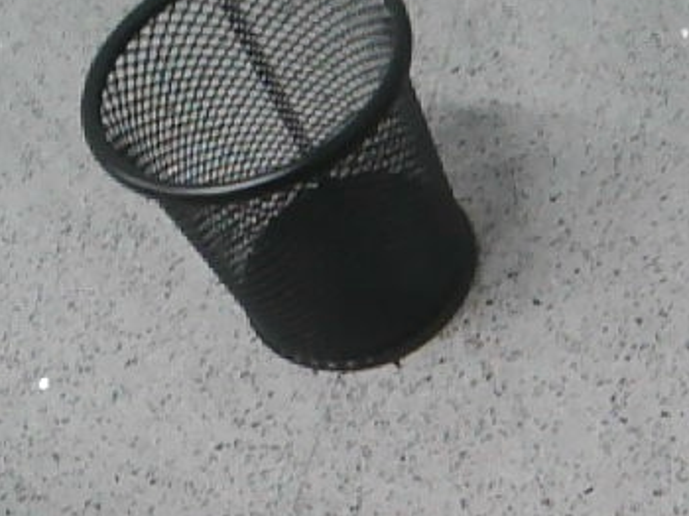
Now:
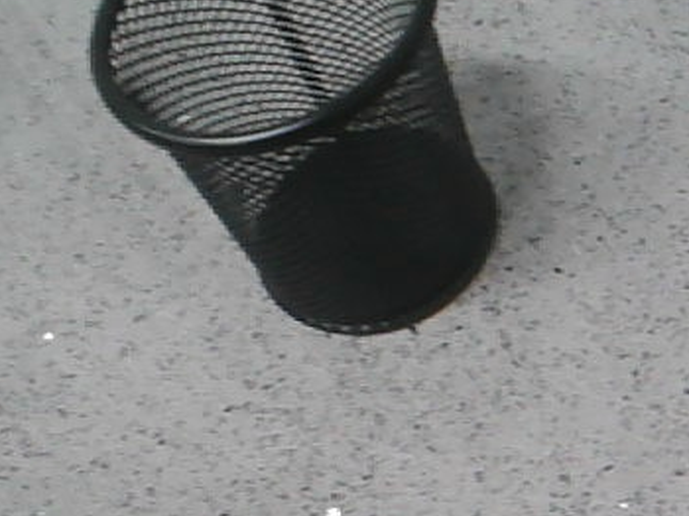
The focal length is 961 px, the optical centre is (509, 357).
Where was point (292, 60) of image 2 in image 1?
[276, 111]
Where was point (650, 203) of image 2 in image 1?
[624, 236]
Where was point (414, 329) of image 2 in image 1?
[398, 364]
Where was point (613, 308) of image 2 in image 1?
[590, 337]
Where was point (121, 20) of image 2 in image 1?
[111, 80]
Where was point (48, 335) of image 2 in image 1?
[42, 382]
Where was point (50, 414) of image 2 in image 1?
[44, 458]
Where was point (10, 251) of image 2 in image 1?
[5, 301]
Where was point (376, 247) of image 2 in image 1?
[359, 284]
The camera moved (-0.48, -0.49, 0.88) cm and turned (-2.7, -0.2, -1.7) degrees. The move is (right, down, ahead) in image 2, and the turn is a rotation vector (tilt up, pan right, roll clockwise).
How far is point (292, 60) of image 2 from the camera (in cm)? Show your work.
Match in image 1: (276, 111)
Lens distortion: small
Corrected for the turn = (276, 111) rotated by (2.7, 0.2, 1.7) degrees = (285, 55)
Disparity in x = 285 − 292 = -7 px, too small to triangulate
Depth by eye ≈ 30.1 cm
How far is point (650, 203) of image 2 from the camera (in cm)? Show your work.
Match in image 1: (624, 236)
Lens distortion: small
Corrected for the turn = (624, 236) rotated by (2.7, 0.2, 1.7) degrees = (632, 193)
Disparity in x = 632 − 650 = -18 px
Pixels from centre = 632 − 509 = 123 px
Depth = (focal length × move right − pixels from centre × move ahead) ÷ disparity = (961 × (-0.48) − 123 × 0.88) ÷ (-18) = (-461.28 − 108.24) ÷ (-18) = -569.52 ÷ (-18) = 31.6 cm
